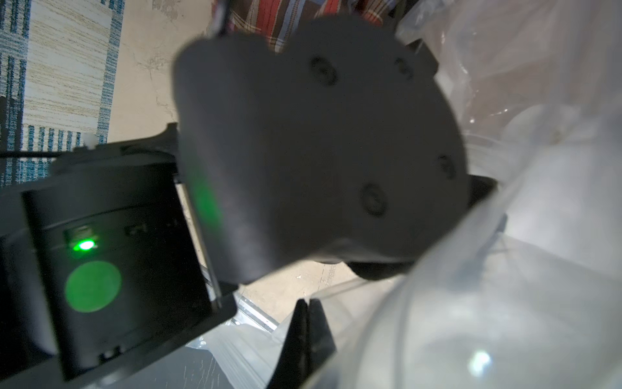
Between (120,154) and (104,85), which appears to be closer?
(120,154)

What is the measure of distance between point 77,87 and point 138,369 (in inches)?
25.38

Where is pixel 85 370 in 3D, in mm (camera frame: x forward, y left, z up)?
(64, 65, -49)

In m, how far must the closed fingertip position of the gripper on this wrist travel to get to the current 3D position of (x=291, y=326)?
0.019

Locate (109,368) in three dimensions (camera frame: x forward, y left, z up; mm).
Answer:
(65, 59, -49)

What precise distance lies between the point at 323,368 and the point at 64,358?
0.244 ft

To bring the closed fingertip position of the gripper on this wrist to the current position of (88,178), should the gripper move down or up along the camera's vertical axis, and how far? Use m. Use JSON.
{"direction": "up", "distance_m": 0.055}

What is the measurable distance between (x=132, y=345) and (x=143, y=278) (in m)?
0.019

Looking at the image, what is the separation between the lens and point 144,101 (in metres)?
0.429

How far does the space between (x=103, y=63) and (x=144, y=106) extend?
7.12 inches

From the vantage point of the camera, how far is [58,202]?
69mm

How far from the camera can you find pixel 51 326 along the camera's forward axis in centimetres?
6.3

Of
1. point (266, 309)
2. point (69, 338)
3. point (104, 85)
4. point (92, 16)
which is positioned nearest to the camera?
point (69, 338)

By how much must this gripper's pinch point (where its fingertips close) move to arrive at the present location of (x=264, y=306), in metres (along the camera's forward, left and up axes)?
(0.248, 0.067, -0.117)

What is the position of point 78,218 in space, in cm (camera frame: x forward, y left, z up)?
(7.0, 7.4, -0.8)

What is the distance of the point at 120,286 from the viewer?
7.1cm

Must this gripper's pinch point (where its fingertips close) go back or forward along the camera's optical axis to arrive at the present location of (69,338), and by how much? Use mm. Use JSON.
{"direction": "back", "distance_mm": 31}

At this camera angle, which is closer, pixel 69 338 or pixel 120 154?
pixel 69 338

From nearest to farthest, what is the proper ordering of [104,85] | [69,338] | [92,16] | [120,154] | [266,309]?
1. [69,338]
2. [120,154]
3. [266,309]
4. [92,16]
5. [104,85]

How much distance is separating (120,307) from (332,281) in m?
0.258

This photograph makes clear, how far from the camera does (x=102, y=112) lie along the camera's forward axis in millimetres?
514

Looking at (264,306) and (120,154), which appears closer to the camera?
(120,154)

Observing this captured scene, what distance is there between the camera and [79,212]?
7.1 centimetres

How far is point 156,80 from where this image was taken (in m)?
0.411

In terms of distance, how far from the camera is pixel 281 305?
331 mm

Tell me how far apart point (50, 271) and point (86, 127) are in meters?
0.634

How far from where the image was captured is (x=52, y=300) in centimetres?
6.4
